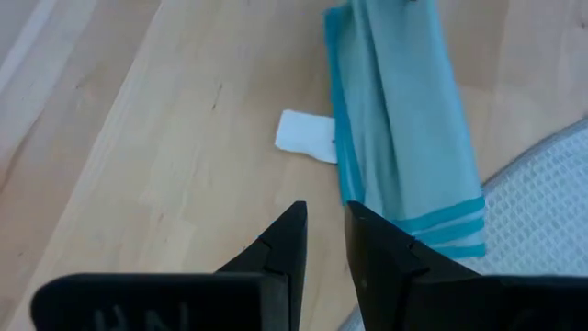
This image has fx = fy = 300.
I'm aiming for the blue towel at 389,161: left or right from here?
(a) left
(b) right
b
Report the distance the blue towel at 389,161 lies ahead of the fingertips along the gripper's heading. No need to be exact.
4 in
